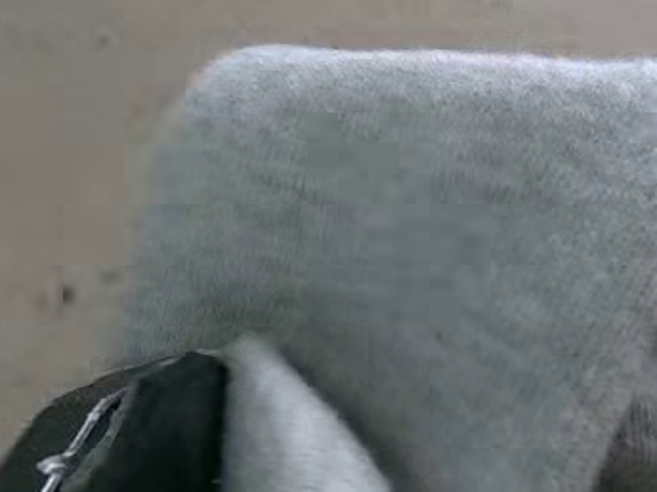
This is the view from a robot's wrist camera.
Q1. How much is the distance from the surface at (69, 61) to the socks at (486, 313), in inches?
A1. 4

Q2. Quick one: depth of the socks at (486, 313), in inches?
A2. 3

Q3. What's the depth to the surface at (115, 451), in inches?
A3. 3

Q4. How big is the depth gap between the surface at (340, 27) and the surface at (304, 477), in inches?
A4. 3

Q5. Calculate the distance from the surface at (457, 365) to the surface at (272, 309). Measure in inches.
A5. 1

